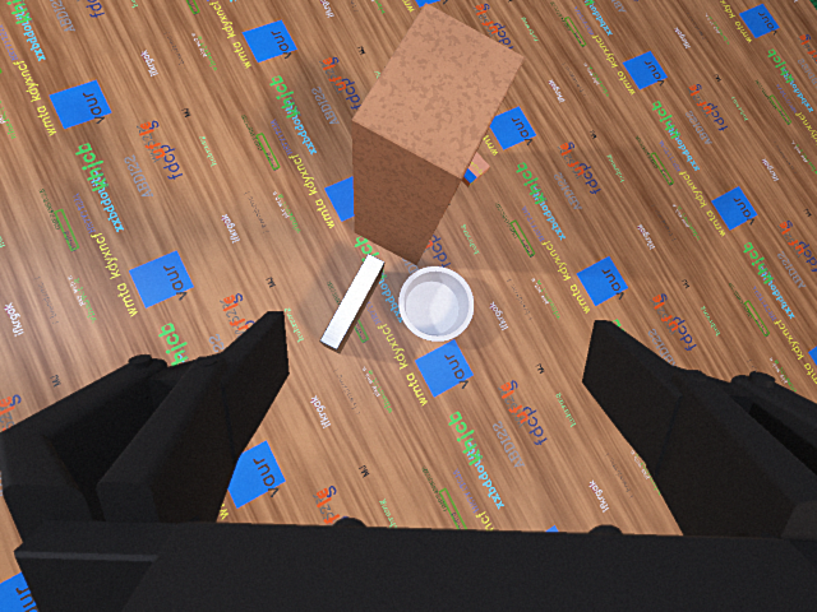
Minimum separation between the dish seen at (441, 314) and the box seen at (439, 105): 0.9 cm
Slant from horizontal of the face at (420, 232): 90 deg
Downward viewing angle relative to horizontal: 77 deg
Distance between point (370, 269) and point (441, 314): 7.7 cm
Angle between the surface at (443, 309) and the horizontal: 0 deg
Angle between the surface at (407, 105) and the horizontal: 0 deg
